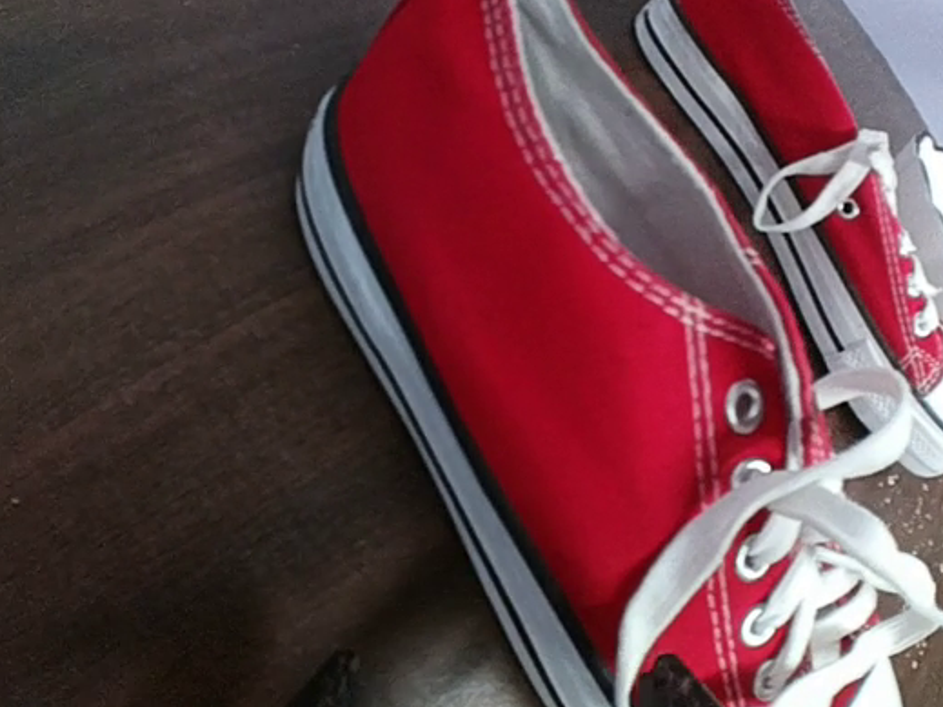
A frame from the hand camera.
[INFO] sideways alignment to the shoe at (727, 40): Right: 9 centimetres.
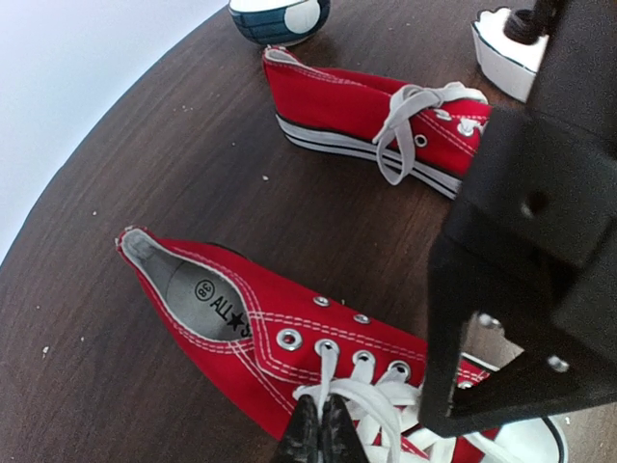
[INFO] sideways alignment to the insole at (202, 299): Left: 7 centimetres.
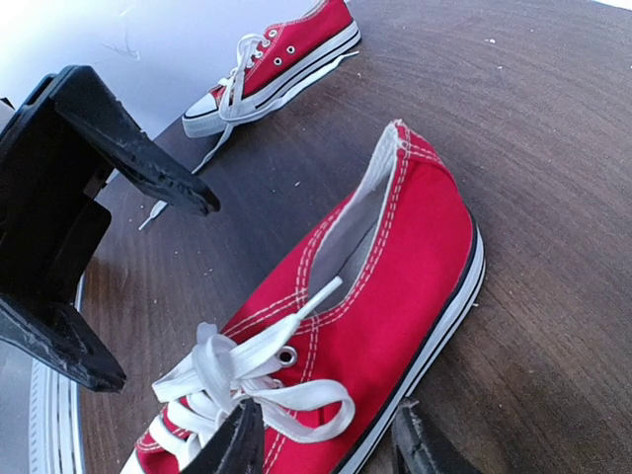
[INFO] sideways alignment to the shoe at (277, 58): Left: 5 centimetres.
